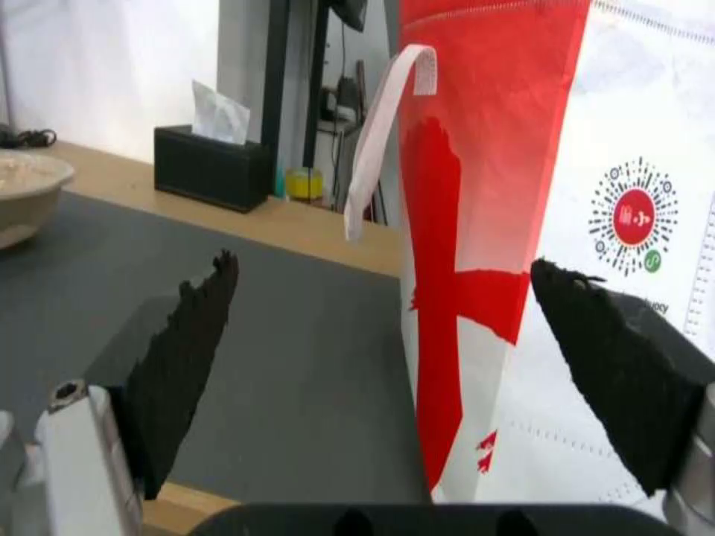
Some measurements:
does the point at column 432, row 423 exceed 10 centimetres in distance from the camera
yes
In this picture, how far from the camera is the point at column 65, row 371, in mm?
I'd estimate 320 millimetres.
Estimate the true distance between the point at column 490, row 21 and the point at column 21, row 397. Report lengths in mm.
The distance is about 401 millimetres.
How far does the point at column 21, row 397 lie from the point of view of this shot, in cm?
The depth is 29.1 centimetres.
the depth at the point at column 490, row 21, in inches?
Estimated at 7.9 inches.
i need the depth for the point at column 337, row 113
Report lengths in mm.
The depth is 2244 millimetres.
